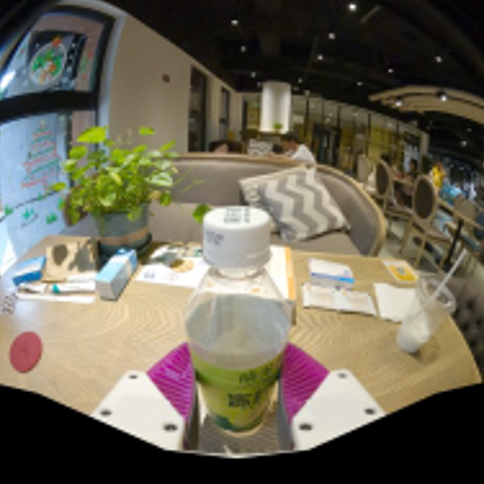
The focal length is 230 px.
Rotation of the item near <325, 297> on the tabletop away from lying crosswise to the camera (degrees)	11
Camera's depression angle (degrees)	27
